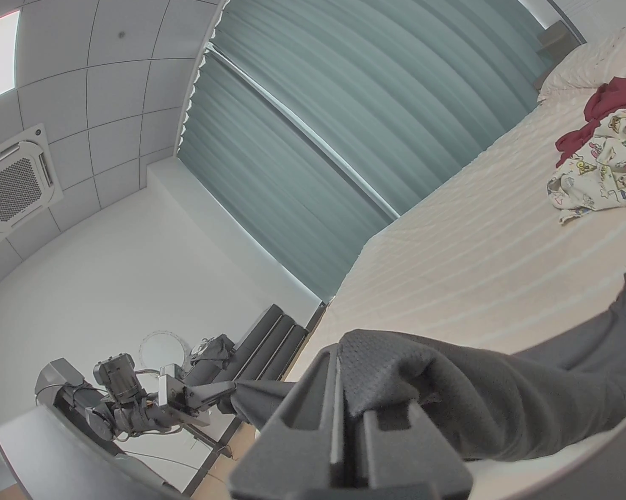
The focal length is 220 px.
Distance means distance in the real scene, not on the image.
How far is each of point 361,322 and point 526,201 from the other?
681 millimetres

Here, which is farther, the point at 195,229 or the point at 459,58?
the point at 195,229

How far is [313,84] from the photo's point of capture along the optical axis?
144.3cm

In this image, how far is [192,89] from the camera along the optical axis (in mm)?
1981

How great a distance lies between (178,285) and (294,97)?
7.540 ft

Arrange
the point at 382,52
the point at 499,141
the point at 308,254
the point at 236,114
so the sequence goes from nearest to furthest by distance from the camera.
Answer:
the point at 499,141 < the point at 382,52 < the point at 236,114 < the point at 308,254

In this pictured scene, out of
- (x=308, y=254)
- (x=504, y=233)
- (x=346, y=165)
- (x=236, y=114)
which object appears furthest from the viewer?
(x=308, y=254)

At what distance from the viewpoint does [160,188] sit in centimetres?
249.7

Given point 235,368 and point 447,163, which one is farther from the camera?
point 235,368

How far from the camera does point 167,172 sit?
2.553 meters

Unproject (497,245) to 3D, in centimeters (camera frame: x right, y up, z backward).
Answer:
(46.9, 0.3, -44.3)

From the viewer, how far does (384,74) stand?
1.174 m

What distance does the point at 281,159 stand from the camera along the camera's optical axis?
6.469ft

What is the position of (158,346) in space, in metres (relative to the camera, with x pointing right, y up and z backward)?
(-1.615, -1.010, -1.964)

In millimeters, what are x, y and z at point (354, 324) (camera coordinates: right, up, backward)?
(159, -295, -831)

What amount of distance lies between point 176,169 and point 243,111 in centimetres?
143.5

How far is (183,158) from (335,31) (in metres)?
2.516

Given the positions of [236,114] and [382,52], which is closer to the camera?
[382,52]

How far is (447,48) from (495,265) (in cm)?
146.1

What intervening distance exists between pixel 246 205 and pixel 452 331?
2.510m

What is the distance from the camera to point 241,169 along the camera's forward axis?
2.281 m

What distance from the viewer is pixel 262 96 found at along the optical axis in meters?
1.685

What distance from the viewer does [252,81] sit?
5.396 feet
